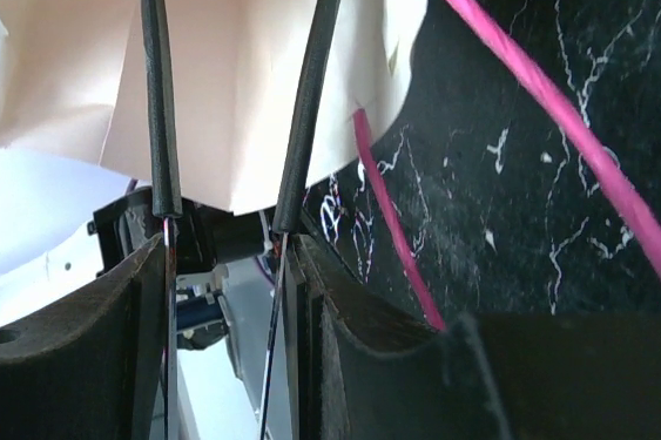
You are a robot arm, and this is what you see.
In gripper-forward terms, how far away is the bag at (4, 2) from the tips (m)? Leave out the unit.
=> 0.086
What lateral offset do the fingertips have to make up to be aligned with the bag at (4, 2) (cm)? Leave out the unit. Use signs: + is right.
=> -8.1
